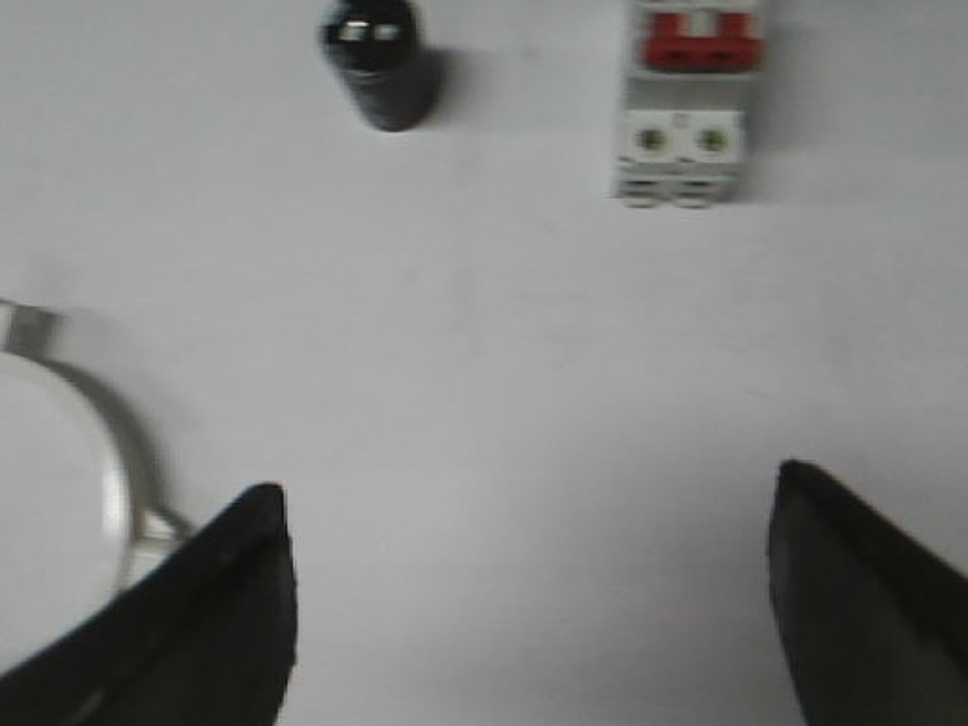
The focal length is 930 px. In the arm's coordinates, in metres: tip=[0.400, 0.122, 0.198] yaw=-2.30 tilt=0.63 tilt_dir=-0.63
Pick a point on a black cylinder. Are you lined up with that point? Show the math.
Black cylinder: at (375, 53)
Spot straight below the gripper: (584, 546)
Error right in the image ≈ -0.058 m
Error up in the image ≈ 0.144 m
Image right, in the arm's axes = (cos(yaw), sin(yaw)) = (cos(-2.30), sin(-2.30)) = (-0.666, -0.746)
Image up, in the arm's axes = (-sin(yaw), cos(yaw)) = (0.746, -0.666)
Move = error right × image right + error up × image up = -0.058 × (-0.666, -0.746) + 0.144 × (0.746, -0.666) = (0.146, -0.053) m
Goal = tip + move = (0.400, 0.122) + (0.146, -0.053) = (0.546, 0.069) m
Distance to move = √(0.146² + (-0.053)²) = 0.155 m
Lined up (within 0.02 m)? 0.155 ≥ 0.02, so no
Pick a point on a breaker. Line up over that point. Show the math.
Breaker: at (694, 34)
Spot straight below the gripper: (584, 546)
Error right in the image ≈ 0.035 m
Error up in the image ≈ 0.132 m
Image right, in the arm's axes = (cos(yaw), sin(yaw)) = (cos(-2.30), sin(-2.30)) = (-0.666, -0.746)
Image up, in the arm's axes = (-sin(yaw), cos(yaw)) = (0.746, -0.666)
Move = error right × image right + error up × image up = 0.035 × (-0.666, -0.746) + 0.132 × (0.746, -0.666) = (0.075, -0.114) m
Goal = tip + move = (0.400, 0.122) + (0.075, -0.114) = (0.475, 0.008) m
Distance to move = √(0.075² + (-0.114)²) = 0.136 m
Lined up to begin with (within 0.02 m)? 0.136 ≥ 0.02, so no
